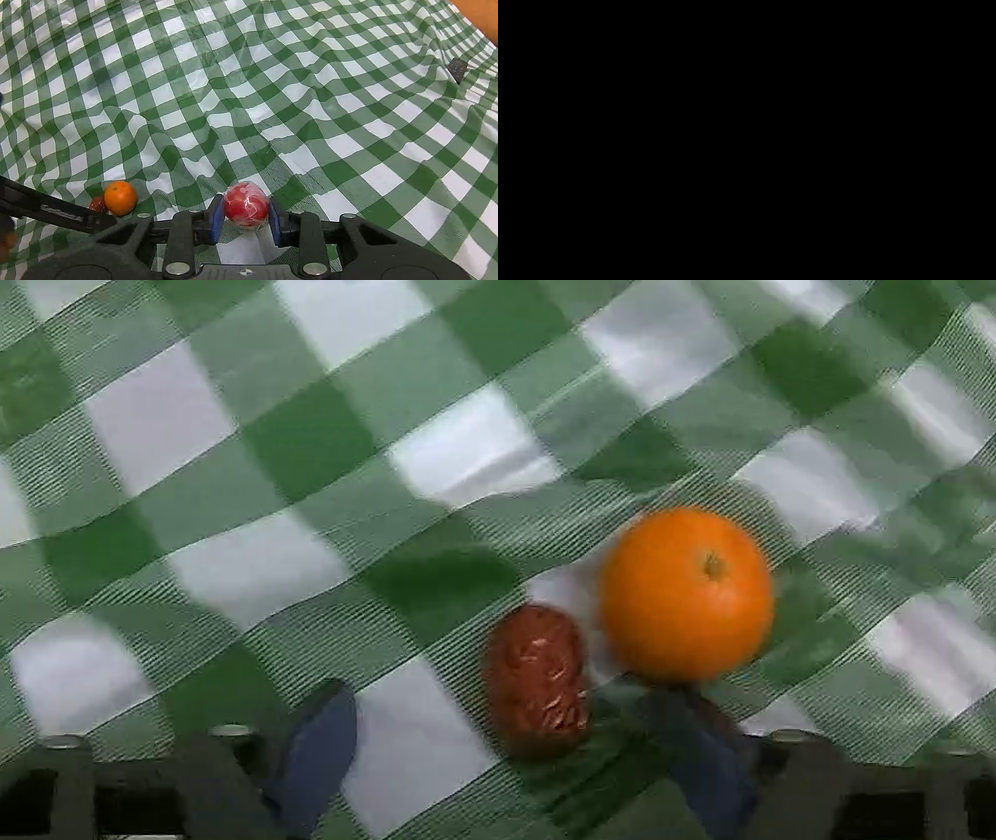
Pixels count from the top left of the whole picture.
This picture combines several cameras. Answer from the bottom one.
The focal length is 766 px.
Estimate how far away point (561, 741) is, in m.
0.15
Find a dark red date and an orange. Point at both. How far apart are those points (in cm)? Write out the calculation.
Dark red date: pixel (537, 681), depth ≈ 15.2 cm
Orange: pixel (687, 593), depth ≈ 14.9 cm
Offset across the image ≈ 3.5 cm
Depth offset = 15.2 − 14.9 = 0.3 cm
Distance = √(offset across the image² + depth offset²) = √(3.5² + 0.3²) = 3.5 cm
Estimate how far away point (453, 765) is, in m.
0.16
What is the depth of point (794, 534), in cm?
17.5
